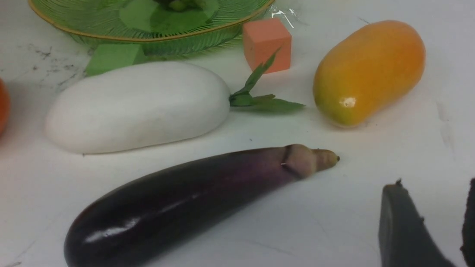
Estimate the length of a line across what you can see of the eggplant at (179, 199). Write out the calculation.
True size ≈ 4.0 cm
Opposite edges: (163, 170), (197, 233)
Apparent size = √((197 − 163)² + (233 − 170)²) = 72 px
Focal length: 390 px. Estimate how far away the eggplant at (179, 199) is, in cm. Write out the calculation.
Distance = focal length × true size / apparent size = 390 × 4.0 / 72 = 21.7 cm
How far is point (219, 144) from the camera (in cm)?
29.1
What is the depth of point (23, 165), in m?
0.28
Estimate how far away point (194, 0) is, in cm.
42.0
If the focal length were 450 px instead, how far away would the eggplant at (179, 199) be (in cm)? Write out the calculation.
Distance = focal length × true size / apparent size = 450 × 4.0 / 72 = 25.0 cm
